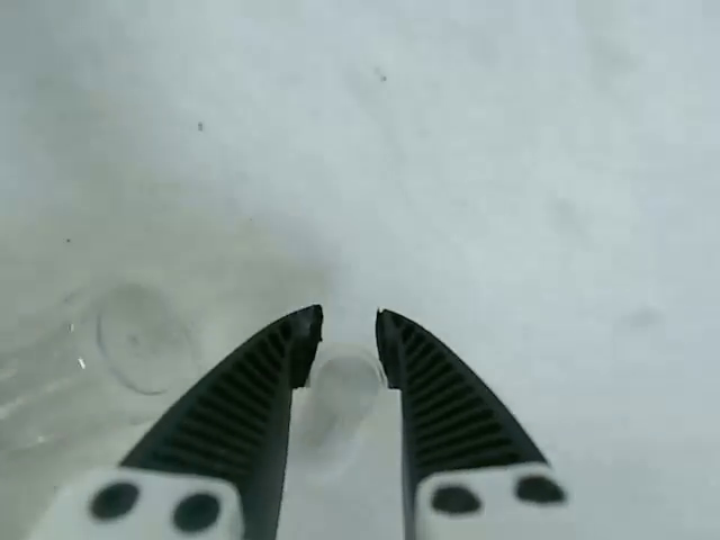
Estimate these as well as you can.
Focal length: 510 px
How far does the camera sit from the surface at (170, 482)?
(1) 0.08 metres
(2) 0.16 metres
(3) 0.32 metres
(1) 0.08 metres

How far does the camera sit from the surface at (334, 331)?
(1) 0.40 metres
(2) 0.63 metres
(3) 0.26 metres
(4) 0.16 metres
(4) 0.16 metres

How far does the camera sit from the surface at (639, 117)?
(1) 0.05 metres
(2) 0.08 metres
(3) 0.04 metres
(4) 0.13 metres
(4) 0.13 metres

How far does the camera sit from the surface at (516, 325)?
(1) 0.16 metres
(2) 0.08 metres
(1) 0.16 metres

